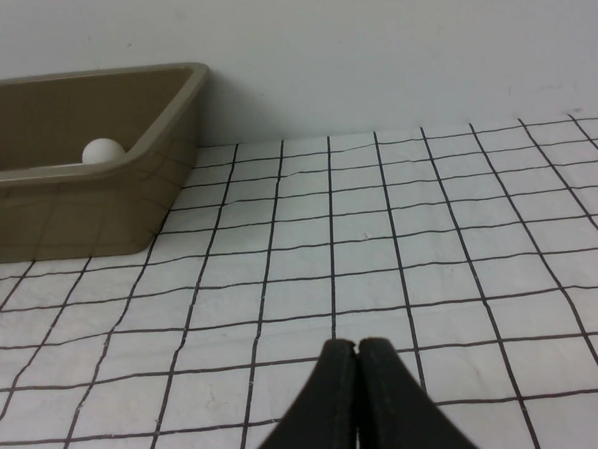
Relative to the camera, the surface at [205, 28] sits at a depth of 55.1 centimeters.
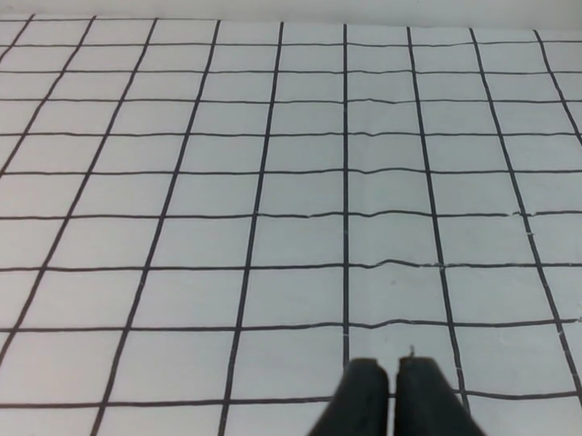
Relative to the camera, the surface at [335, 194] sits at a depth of 37.9 centimeters.
